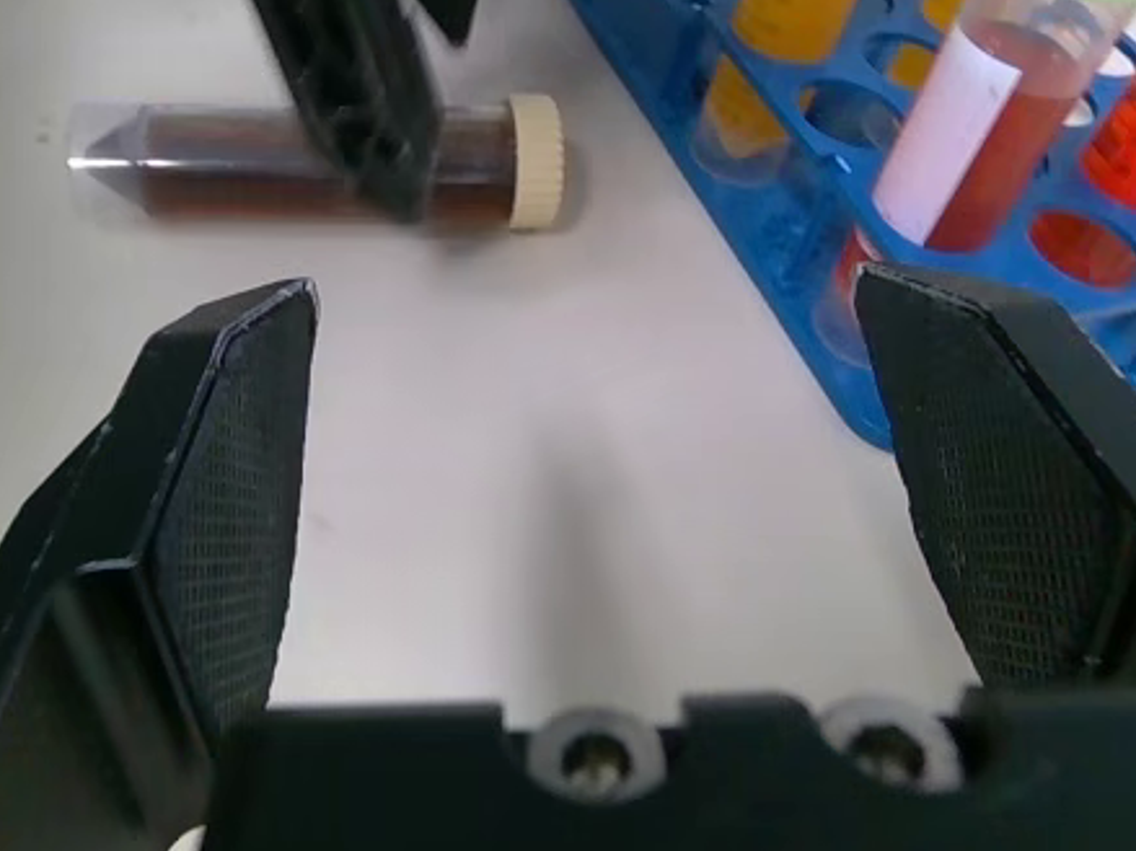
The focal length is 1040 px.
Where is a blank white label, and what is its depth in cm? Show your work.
Location: (961, 102)
Edge pixels: (908, 119), (973, 156)
Span in the image = √((973 − 908)² + (156 − 119)²) = 75 px
Physical span ≈ 1.4 cm
Depth = focal length × physical span / span in the image = 1040 × 1.4 / 75 = 19.4 cm
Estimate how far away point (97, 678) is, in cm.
6.3
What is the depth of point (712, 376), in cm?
23.6
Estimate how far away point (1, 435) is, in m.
0.198
